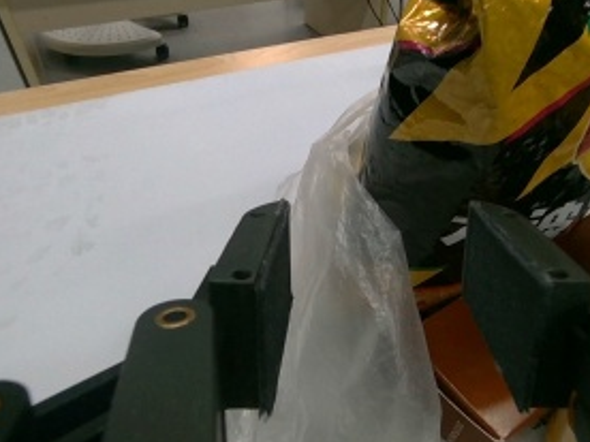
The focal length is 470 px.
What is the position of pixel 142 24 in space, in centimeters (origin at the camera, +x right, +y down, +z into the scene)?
(-63.6, -82.5, 197.6)

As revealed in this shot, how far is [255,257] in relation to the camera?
0.083m

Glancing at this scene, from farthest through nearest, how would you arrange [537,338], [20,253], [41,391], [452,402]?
[20,253]
[41,391]
[452,402]
[537,338]

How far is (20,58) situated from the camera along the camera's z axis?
1249 millimetres

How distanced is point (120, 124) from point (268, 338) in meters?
0.339

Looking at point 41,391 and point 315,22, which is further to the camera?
point 315,22

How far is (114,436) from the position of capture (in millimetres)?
50

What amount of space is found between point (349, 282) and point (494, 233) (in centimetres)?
7.7

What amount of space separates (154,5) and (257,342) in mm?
1463

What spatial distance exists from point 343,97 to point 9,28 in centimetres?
115.6

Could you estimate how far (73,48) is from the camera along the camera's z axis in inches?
66.45

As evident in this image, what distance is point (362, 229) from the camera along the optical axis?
15.7cm

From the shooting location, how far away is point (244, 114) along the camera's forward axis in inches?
15.38

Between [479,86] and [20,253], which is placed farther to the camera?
[20,253]

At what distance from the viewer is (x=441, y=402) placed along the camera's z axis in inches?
6.27

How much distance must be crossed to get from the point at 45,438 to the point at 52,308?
0.676 feet

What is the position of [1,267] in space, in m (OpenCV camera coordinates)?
(-0.162, 0.026, 0.269)

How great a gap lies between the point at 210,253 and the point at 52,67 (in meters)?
1.779

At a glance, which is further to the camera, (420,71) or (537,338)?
(420,71)

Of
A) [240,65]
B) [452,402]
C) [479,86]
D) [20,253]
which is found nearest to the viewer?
[479,86]

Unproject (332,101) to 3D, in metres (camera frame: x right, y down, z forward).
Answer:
(0.033, -0.105, 0.405)

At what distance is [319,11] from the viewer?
77.97 inches

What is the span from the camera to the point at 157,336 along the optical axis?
67 millimetres
